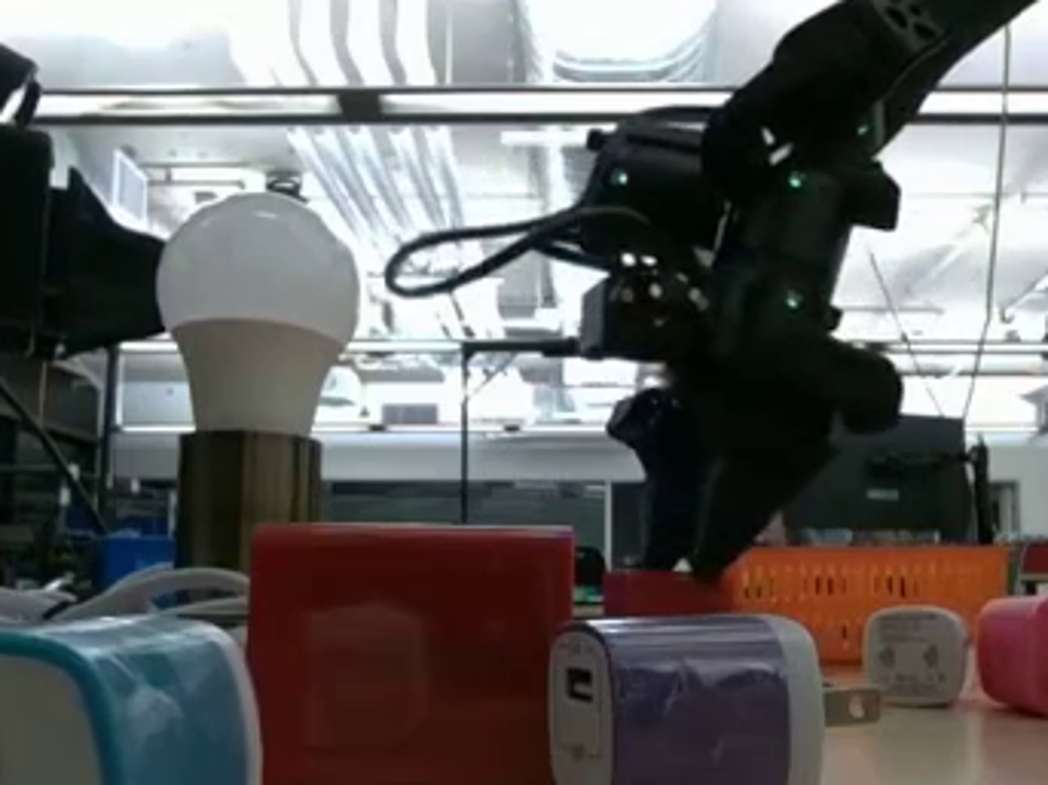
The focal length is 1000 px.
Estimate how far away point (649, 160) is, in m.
0.494
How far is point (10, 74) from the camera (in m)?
0.366
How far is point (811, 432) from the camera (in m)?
0.415
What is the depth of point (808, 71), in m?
0.456
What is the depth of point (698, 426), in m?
0.496
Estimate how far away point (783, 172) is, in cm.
47.5
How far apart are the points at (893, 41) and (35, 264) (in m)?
0.372
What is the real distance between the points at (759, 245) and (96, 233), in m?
0.280
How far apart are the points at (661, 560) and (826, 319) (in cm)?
13.8
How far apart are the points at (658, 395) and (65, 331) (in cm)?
28.1
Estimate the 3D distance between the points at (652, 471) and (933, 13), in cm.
25.2
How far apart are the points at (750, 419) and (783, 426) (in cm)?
1.4
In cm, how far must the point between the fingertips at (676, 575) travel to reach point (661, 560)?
2.7
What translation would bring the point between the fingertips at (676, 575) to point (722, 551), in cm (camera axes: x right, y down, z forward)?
1.7, -1.3, -2.8
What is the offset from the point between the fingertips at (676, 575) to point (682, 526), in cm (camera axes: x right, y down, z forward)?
0.6, -2.1, 3.4
